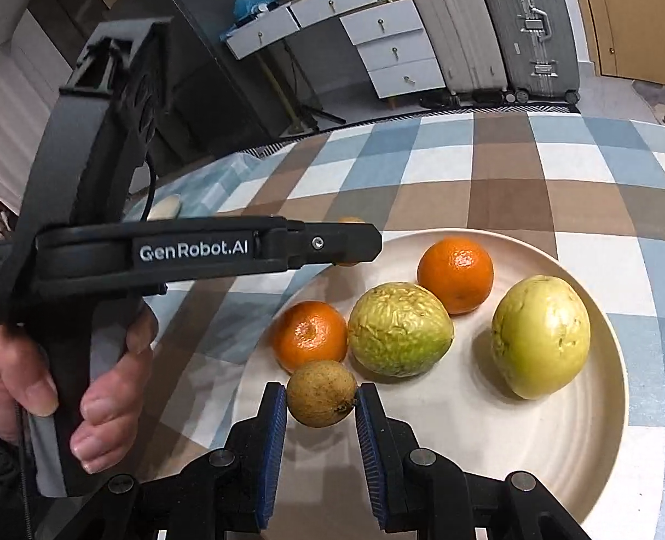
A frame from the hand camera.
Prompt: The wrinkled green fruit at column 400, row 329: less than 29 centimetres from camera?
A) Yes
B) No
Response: A)

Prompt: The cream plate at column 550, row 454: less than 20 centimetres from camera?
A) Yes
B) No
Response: A)

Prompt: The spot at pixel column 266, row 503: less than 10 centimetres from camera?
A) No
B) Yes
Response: B)

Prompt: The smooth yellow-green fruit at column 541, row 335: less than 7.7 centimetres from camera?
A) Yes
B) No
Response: B)

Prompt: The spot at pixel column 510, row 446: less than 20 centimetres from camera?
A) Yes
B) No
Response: A)

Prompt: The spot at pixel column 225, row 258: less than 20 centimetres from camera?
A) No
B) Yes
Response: B)

